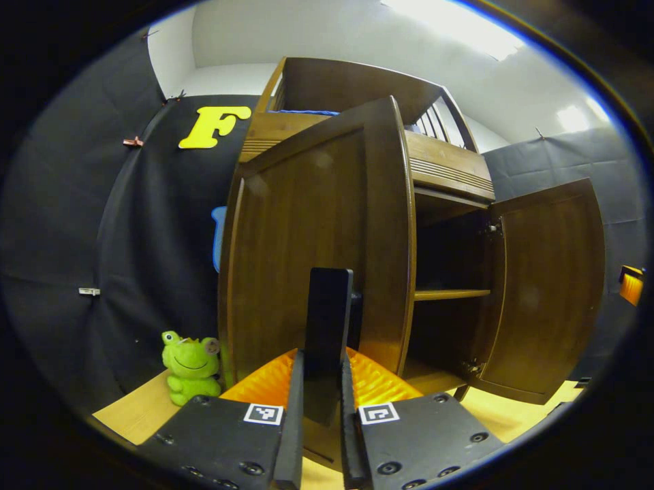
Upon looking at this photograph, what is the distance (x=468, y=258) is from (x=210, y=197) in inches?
35.74

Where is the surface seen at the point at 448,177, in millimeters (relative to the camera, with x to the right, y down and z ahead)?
(262, -164, 395)

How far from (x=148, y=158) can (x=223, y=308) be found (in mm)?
910

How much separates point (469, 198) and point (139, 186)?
114.3cm

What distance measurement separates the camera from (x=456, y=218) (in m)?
0.554

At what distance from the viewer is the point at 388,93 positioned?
647 millimetres

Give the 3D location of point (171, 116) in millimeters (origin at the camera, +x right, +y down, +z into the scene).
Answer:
(-797, -766, 719)

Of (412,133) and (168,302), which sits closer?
(412,133)

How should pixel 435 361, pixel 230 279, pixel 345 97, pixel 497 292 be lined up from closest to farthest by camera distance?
1. pixel 230 279
2. pixel 497 292
3. pixel 435 361
4. pixel 345 97

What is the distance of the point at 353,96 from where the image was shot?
27.19 inches

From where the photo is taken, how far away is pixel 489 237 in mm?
420

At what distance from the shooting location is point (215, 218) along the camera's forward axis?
29.38 inches

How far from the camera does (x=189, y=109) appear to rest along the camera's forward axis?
761mm

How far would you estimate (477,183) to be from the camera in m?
0.408

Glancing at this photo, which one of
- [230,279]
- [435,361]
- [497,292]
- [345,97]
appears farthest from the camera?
[345,97]

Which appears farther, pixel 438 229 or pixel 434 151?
pixel 438 229

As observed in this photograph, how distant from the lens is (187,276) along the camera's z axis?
2.264 feet

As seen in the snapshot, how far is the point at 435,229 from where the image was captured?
2.153ft

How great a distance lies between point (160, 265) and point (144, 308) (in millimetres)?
219

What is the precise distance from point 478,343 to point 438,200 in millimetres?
410

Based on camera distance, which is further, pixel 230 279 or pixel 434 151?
pixel 434 151

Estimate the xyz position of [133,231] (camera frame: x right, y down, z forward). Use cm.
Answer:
(-76.4, -6.3, 61.2)

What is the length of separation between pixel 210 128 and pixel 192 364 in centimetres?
104.7
